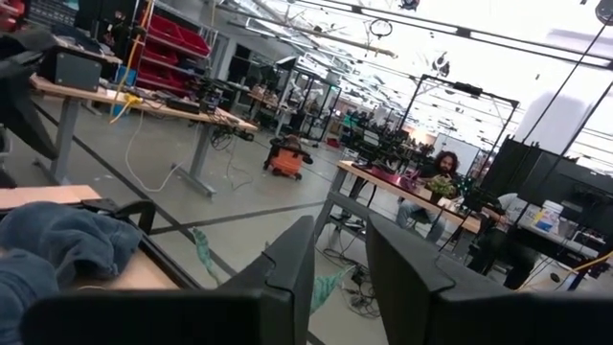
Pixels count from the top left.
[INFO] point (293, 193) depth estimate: 4.03 m
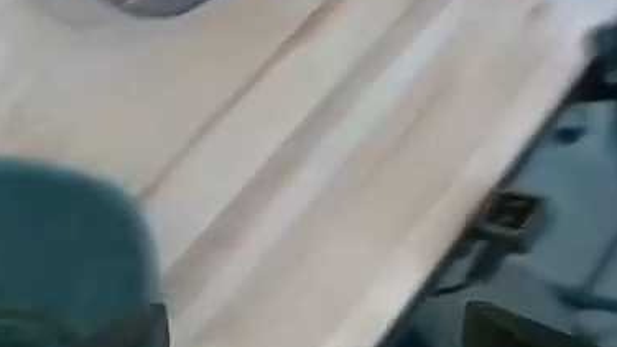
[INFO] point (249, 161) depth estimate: 0.34 m
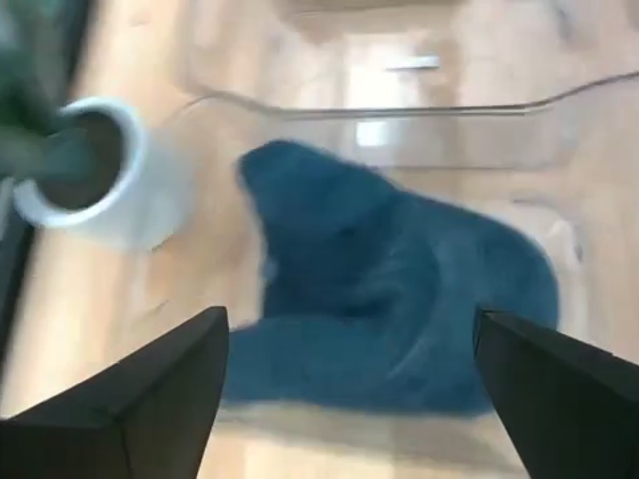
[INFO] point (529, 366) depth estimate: 0.08 m
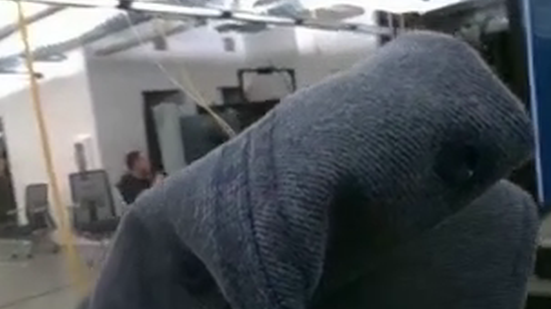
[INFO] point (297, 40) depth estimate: 5.38 m
